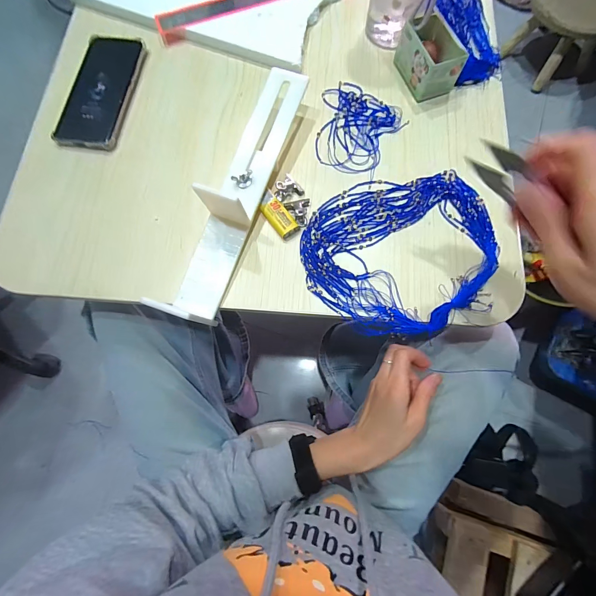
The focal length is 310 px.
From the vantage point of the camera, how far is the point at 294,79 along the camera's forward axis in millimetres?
354

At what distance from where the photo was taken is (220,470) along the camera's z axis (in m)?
0.322

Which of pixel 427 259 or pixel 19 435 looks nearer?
pixel 427 259

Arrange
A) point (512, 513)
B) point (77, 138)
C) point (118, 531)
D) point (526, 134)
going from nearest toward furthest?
point (118, 531), point (77, 138), point (512, 513), point (526, 134)

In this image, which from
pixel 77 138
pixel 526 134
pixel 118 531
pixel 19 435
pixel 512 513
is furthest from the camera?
pixel 526 134

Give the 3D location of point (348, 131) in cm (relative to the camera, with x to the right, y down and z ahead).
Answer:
(6.2, -20.4, 38.1)

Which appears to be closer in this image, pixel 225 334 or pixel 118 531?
pixel 118 531

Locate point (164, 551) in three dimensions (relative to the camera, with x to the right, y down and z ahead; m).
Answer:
(-0.103, 0.196, 0.240)

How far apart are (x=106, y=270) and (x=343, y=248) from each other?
26.2 cm

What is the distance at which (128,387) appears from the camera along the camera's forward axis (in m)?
0.412

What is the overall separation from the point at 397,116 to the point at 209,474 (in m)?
0.466

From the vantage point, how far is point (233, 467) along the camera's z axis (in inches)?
12.80

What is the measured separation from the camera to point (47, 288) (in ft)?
1.118

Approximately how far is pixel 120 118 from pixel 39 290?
23.1 centimetres

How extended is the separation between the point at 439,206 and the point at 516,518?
618mm

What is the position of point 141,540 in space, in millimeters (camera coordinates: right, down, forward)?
(-123, 191, 244)

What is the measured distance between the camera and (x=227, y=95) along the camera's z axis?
0.400 meters

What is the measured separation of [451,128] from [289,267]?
0.880 feet

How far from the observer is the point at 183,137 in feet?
1.269

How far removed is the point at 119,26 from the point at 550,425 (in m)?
1.139

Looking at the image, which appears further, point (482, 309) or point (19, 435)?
point (19, 435)

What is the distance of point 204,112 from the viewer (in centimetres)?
39.5

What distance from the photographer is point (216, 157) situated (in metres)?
0.380
